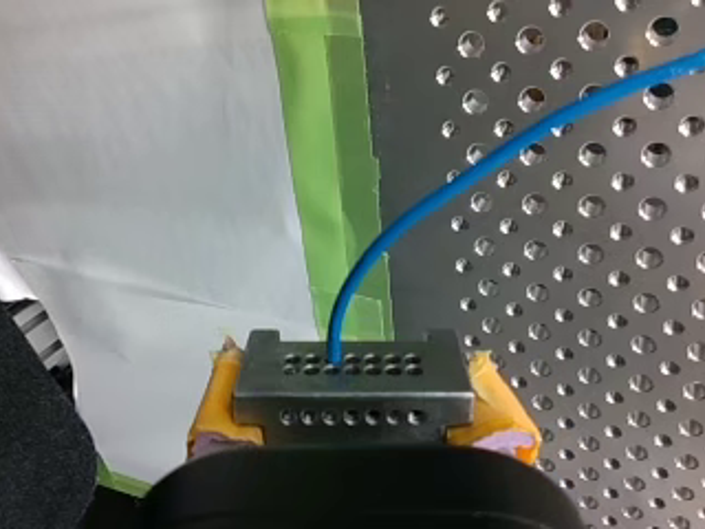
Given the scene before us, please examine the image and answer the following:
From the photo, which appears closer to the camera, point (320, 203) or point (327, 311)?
point (320, 203)

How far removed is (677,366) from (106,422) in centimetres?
42.4

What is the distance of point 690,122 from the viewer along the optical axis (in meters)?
0.22

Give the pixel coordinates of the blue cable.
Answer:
(487, 166)

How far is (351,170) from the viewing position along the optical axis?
0.925 ft

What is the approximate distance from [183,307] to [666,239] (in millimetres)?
269

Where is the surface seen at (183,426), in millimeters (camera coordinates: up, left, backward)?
(-115, 120, -466)

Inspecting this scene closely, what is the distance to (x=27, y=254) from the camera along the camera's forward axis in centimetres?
46.5

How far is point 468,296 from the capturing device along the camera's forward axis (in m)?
0.29

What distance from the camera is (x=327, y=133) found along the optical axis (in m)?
0.28

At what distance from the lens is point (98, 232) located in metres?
0.40

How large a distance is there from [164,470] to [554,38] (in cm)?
42.9

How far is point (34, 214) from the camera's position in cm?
42.7

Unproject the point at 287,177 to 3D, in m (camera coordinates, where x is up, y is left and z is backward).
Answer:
(0.039, 0.029, -0.300)

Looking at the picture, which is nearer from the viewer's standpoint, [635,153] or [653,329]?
[635,153]

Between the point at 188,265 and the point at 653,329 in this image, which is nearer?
the point at 653,329

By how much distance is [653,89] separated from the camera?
219 millimetres

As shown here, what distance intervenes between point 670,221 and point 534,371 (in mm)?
93
